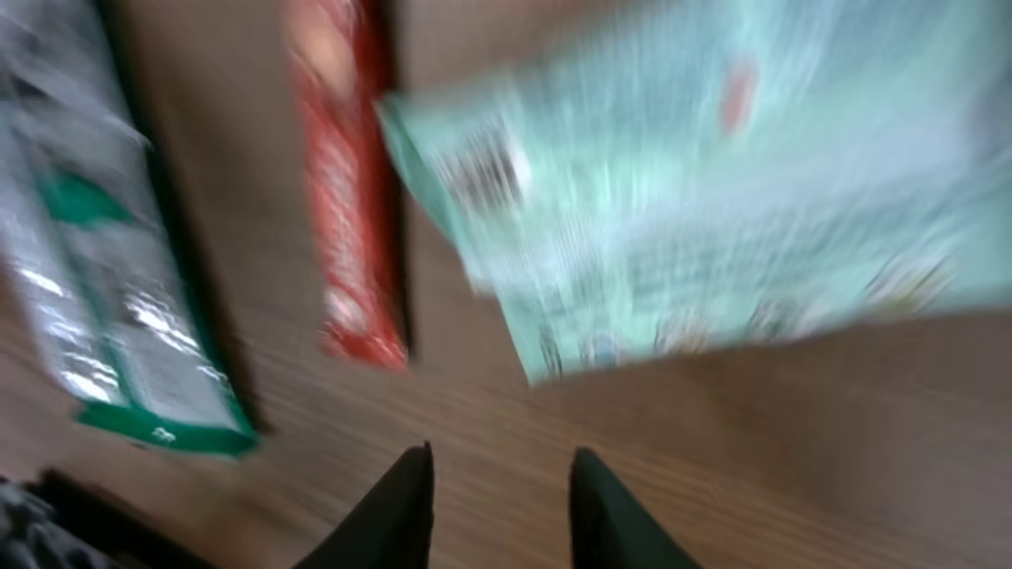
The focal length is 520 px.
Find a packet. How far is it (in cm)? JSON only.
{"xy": [336, 32], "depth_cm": 13.6}
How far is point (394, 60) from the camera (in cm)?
14.5
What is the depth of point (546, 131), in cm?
13.5
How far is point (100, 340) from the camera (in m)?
0.252
